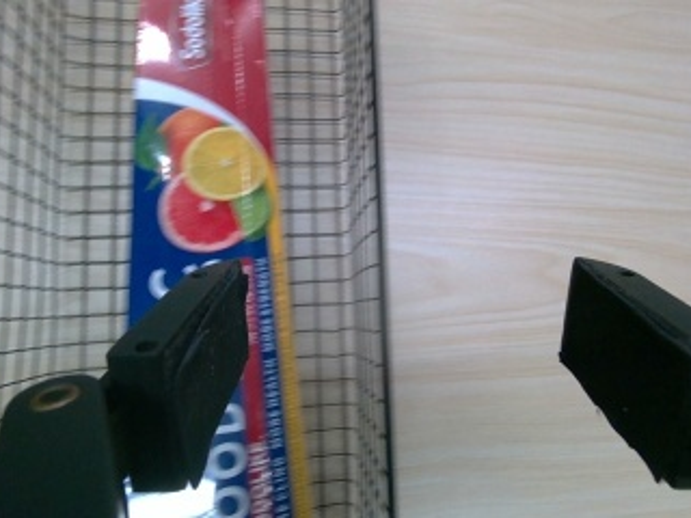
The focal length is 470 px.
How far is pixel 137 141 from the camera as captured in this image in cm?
16.5

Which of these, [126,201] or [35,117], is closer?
[35,117]

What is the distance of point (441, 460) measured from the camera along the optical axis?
9.96 inches

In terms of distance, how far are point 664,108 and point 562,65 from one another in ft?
0.255

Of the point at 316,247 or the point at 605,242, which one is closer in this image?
the point at 316,247

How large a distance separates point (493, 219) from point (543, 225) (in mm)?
33

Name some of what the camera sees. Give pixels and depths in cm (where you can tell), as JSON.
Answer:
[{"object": "basket", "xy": [11, 216]}, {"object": "box", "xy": [210, 195], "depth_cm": 16.3}]

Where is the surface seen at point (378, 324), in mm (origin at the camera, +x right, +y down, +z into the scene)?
(13, 25, 180)

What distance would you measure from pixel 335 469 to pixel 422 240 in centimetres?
13.2

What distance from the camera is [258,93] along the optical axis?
17.5 cm

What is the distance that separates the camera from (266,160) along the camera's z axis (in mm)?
169

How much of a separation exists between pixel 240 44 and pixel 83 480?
16.5cm

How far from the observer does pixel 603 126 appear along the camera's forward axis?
0.294 m

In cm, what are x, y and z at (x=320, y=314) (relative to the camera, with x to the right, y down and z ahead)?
(-1.3, 2.9, 25.2)

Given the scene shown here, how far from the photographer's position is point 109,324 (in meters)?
0.234

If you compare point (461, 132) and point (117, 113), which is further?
point (461, 132)

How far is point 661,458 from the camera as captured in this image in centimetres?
7.1

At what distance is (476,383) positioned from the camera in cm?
26.1
